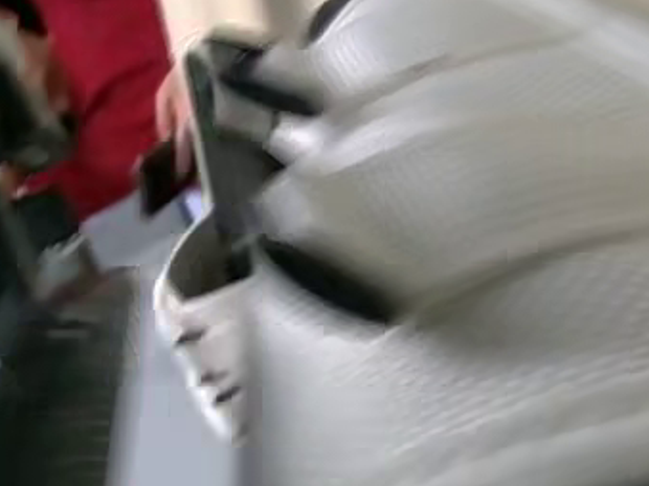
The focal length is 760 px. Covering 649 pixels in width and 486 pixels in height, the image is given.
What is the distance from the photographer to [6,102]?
0.221m

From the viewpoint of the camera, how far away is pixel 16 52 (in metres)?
0.226

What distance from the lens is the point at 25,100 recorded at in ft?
0.728

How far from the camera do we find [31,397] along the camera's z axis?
0.071 metres

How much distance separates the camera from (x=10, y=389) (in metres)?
0.072

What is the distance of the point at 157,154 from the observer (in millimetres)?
807

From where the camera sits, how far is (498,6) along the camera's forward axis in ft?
0.451
